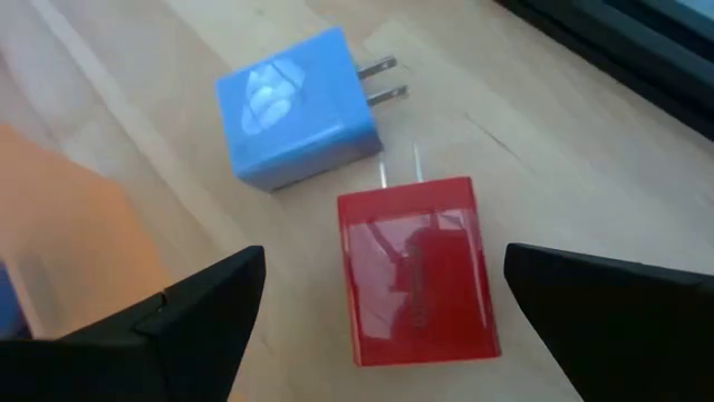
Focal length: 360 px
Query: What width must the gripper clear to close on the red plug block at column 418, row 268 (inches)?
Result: The red plug block at column 418, row 268: about 1.7 in.
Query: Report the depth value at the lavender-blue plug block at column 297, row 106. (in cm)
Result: I'd say 13.4 cm.
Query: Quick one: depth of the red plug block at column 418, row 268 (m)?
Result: That's 0.113 m.
